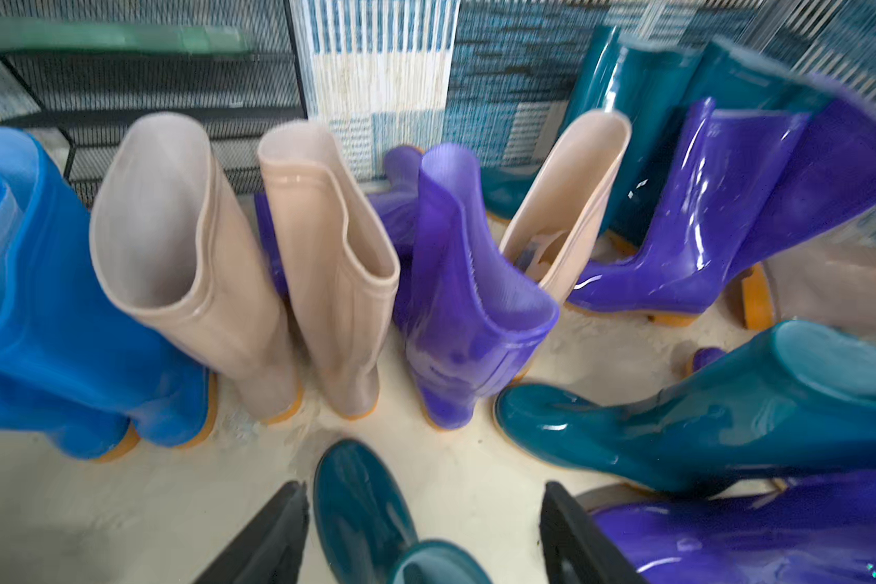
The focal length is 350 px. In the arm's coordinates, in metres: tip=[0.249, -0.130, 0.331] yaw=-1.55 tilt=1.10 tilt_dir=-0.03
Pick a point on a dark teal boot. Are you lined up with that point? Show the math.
Dark teal boot: pixel (365, 518)
Going straight down, the gripper lands at: (391, 551)
Error right in the picture: about -0.028 m
Error up in the picture: about 0.022 m
Picture right, in the arm's axes = (cos(yaw), sin(yaw)) = (cos(-1.55), sin(-1.55)) = (0.021, -1.000)
Picture up, in the arm's axes = (-sin(yaw), cos(yaw)) = (1.000, 0.021)
Move = error right * picture right + error up * picture up = -0.028 * (0.021, -1.000) + 0.022 * (1.000, 0.021) = (0.021, 0.028) m
Goal = tip + move = (0.249, -0.130) + (0.021, 0.028) = (0.270, -0.102) m
Length of the move = sqrt(0.021^2 + 0.028^2) = 0.035 m
Lined up (within 0.02 m)? 0.035 >= 0.02, so no
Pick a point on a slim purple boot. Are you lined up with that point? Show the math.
Slim purple boot: pixel (462, 291)
Going straight down, the gripper lands at: (391, 551)
Error right in the picture: about 0.026 m
Error up in the picture: about 0.109 m
Picture right, in the arm's axes = (cos(yaw), sin(yaw)) = (cos(-1.55), sin(-1.55)) = (0.021, -1.000)
Picture up, in the arm's axes = (-sin(yaw), cos(yaw)) = (1.000, 0.021)
Move = error right * picture right + error up * picture up = 0.026 * (0.021, -1.000) + 0.109 * (1.000, 0.021) = (0.110, -0.024) m
Goal = tip + move = (0.249, -0.130) + (0.110, -0.024) = (0.359, -0.154) m
Length of the move = sqrt(0.110^2 + (-0.024)^2) = 0.113 m
Lined up (within 0.02 m)? 0.113 >= 0.02, so no
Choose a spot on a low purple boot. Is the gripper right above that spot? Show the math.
Low purple boot: pixel (780, 533)
Going straight down, the gripper lands at: (391, 551)
Error right in the picture: about 0.298 m
Error up in the picture: about 0.007 m
Picture right, in the arm's axes = (cos(yaw), sin(yaw)) = (cos(-1.55), sin(-1.55)) = (0.021, -1.000)
Picture up, in the arm's axes = (-sin(yaw), cos(yaw)) = (1.000, 0.021)
Move = error right * picture right + error up * picture up = 0.298 * (0.021, -1.000) + 0.007 * (1.000, 0.021) = (0.013, -0.298) m
Goal = tip + move = (0.249, -0.130) + (0.013, -0.298) = (0.262, -0.428) m
Length of the move = sqrt(0.013^2 + (-0.298)^2) = 0.298 m
Lined up (within 0.02 m)? 0.298 >= 0.02, so no
